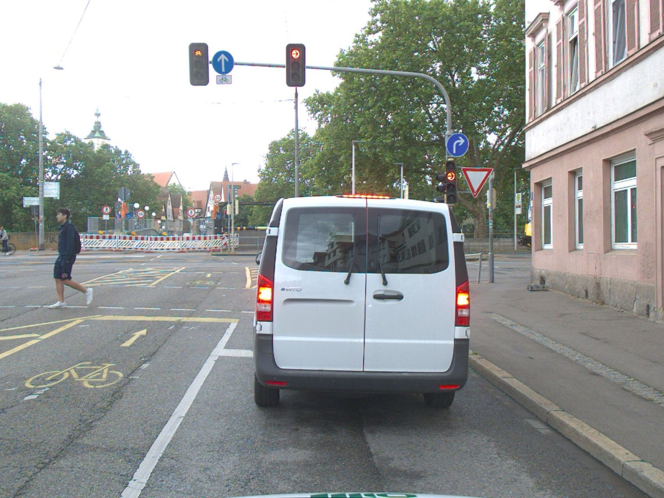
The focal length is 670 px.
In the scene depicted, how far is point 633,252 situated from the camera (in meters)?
12.9

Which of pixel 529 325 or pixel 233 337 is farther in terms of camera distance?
pixel 529 325

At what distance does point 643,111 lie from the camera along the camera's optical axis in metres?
12.0

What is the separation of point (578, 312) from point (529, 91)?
8540 millimetres

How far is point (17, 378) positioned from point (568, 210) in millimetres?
13149

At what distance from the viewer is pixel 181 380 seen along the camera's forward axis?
7.21m

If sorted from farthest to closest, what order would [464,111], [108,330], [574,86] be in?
[464,111]
[574,86]
[108,330]

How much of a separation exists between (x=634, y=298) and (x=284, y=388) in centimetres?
950

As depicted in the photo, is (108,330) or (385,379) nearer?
(385,379)

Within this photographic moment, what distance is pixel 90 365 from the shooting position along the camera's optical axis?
25.8ft

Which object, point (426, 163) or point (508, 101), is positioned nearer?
point (508, 101)

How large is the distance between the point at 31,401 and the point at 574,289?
13.0 m

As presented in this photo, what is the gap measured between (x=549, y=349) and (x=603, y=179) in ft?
20.7

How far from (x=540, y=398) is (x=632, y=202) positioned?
26.9ft

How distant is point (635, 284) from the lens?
41.3 feet

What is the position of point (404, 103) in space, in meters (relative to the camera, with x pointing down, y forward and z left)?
(-8.65, 41.81, -4.53)

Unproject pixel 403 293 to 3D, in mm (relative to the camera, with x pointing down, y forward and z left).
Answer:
(347, 5488, -580)

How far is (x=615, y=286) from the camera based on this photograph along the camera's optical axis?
44.4ft

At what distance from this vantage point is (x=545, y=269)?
1819 cm

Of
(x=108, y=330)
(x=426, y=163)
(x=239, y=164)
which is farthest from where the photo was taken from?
(x=426, y=163)

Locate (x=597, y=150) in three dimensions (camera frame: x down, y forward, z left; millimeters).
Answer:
(-2014, 14441, -5721)

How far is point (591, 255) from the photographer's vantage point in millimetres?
14902

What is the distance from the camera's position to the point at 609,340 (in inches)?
390
